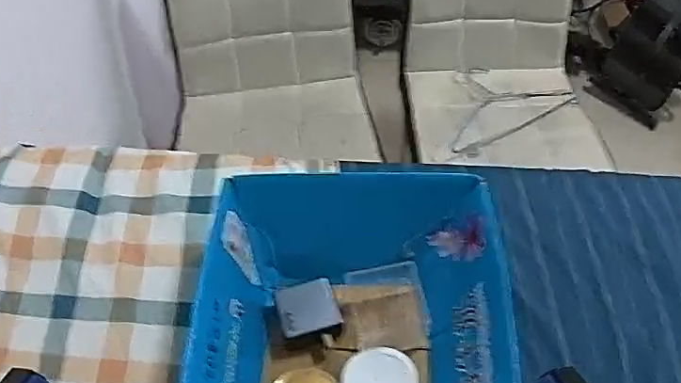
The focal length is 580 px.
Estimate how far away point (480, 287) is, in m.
0.485
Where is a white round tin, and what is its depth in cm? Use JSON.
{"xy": [382, 382], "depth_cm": 48.2}
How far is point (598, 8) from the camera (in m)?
1.916
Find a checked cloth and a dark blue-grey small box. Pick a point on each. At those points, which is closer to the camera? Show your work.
Checked cloth: at (24, 277), depth ≈ 62.0 cm
Dark blue-grey small box: at (308, 310), depth ≈ 53.5 cm
Comparison: 53.5 < 62.0
Closer to the camera: dark blue-grey small box
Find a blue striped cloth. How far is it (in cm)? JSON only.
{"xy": [664, 314], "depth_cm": 52.6}
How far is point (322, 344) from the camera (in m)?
0.532
